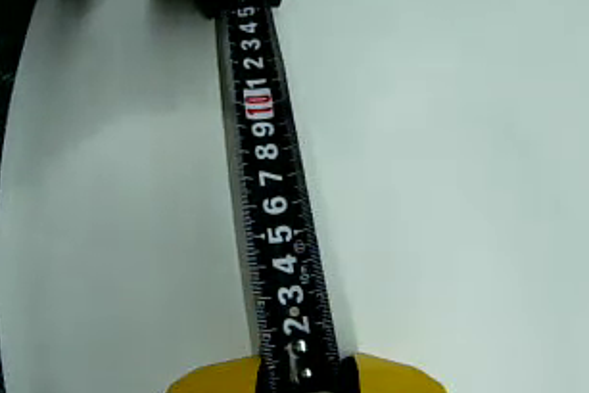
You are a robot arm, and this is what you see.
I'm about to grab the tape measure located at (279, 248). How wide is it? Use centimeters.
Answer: 2.3
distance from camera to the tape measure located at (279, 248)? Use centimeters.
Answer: 12.3
